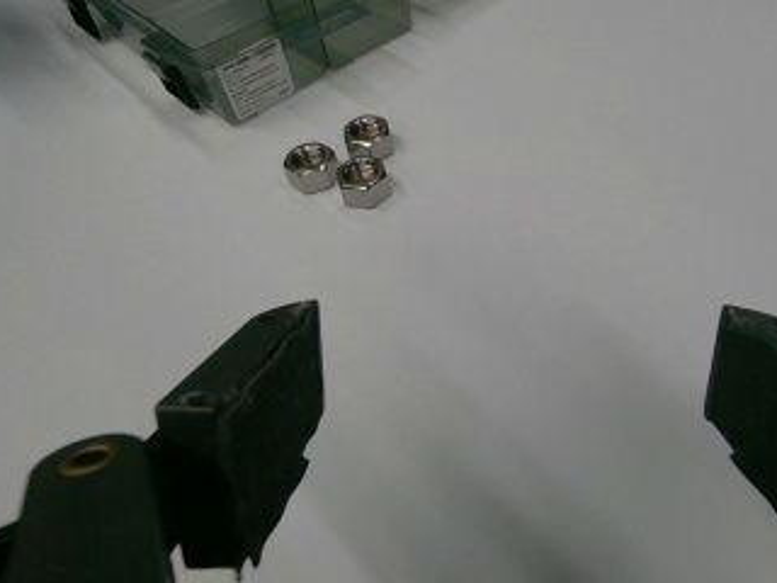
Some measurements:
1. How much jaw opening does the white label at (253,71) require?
About 3.4 cm
